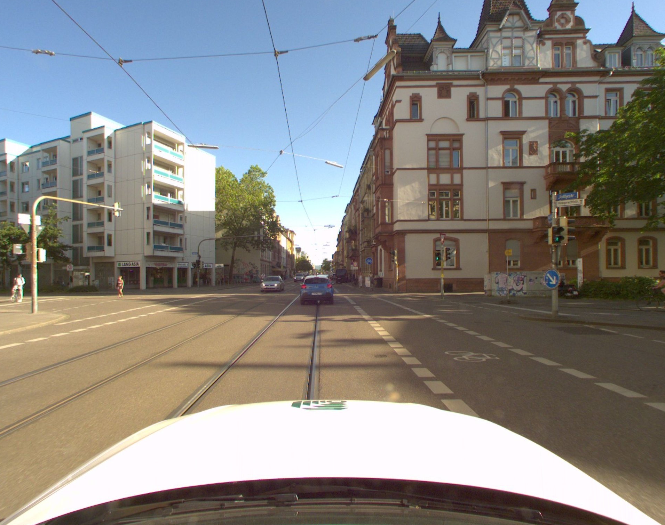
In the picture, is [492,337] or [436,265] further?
[436,265]

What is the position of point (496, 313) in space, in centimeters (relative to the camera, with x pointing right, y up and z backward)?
(605, -190, -1286)

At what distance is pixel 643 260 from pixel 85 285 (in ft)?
168

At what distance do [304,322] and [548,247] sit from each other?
79.7ft

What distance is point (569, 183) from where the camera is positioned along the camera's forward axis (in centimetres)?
2745

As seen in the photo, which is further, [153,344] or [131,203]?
[131,203]

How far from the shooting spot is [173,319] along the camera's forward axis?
37.3ft

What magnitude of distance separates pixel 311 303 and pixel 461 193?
16606 mm

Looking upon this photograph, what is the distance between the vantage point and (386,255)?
31.7m

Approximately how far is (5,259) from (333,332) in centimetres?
4687

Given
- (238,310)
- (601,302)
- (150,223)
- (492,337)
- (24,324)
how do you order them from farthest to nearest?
(150,223)
(601,302)
(238,310)
(24,324)
(492,337)

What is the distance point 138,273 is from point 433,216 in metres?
34.7

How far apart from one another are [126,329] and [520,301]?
19.4 metres

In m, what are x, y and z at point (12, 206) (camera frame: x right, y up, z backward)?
(-45.40, 7.81, -45.53)

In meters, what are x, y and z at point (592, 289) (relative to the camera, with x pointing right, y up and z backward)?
(14.79, -1.57, -20.19)

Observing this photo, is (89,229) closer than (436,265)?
No

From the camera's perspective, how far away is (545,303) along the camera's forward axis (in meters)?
18.6

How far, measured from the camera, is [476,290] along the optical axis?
2685cm

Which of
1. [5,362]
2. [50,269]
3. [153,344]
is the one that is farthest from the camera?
[50,269]

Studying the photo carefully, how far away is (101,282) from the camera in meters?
38.6

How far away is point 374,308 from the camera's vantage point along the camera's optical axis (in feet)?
47.3

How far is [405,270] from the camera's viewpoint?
26738mm

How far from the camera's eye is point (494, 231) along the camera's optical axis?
26.9 m
